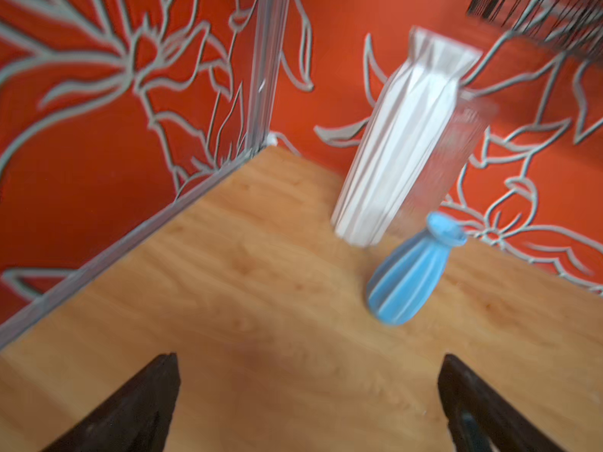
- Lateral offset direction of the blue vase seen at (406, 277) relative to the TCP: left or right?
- right
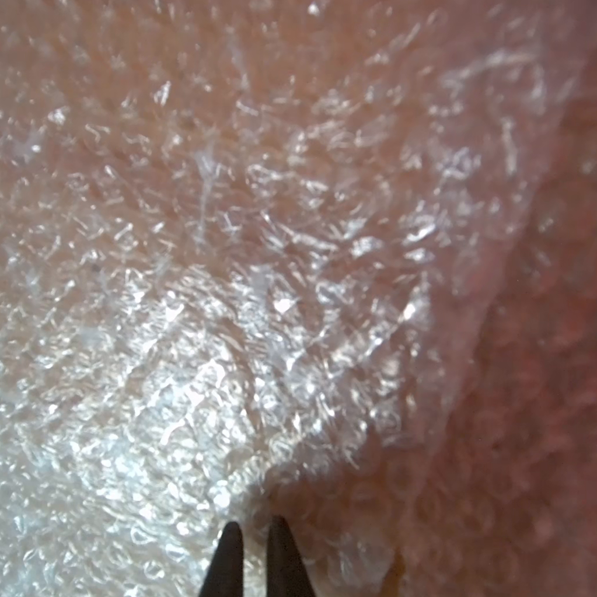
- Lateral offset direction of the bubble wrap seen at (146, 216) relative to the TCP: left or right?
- left
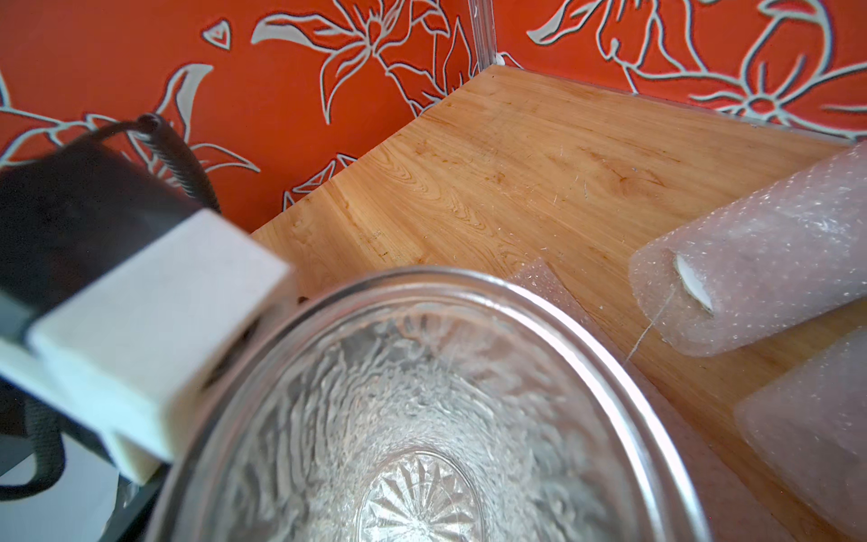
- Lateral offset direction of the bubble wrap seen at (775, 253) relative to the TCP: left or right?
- right
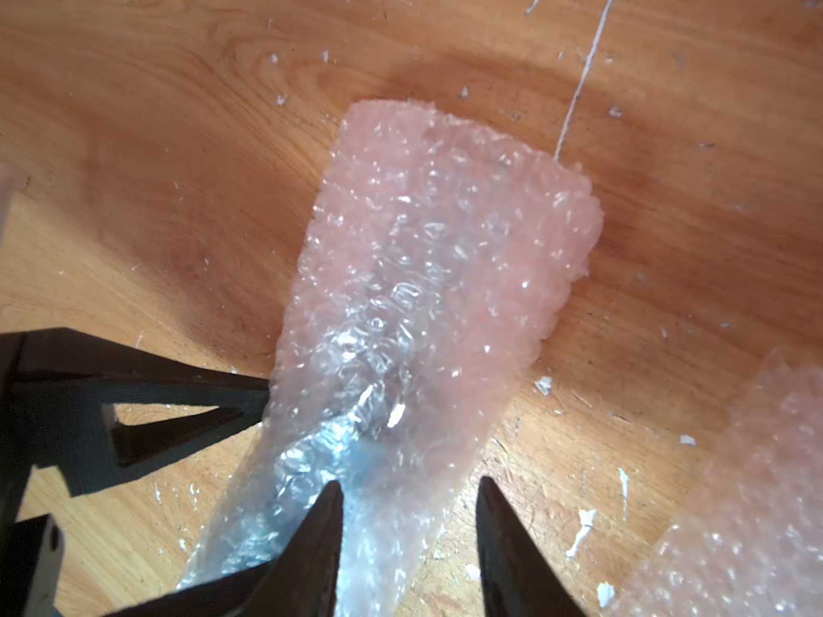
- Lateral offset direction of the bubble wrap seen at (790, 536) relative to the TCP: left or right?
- right
